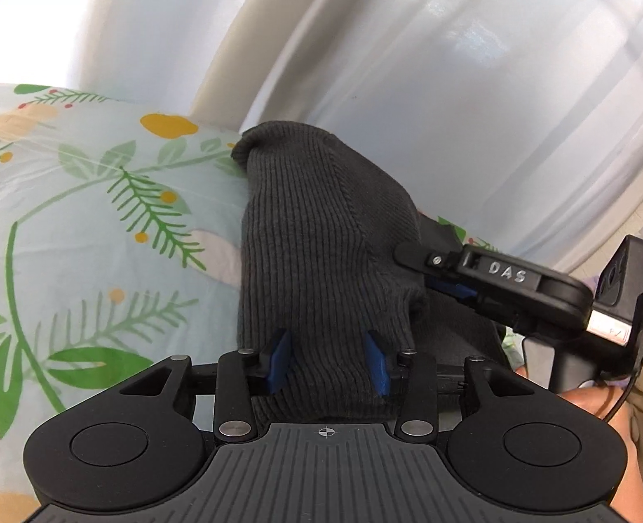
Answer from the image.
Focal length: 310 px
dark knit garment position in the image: column 316, row 248
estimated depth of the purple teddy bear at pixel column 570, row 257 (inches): Not in frame.
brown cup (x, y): No brown cup in this image.
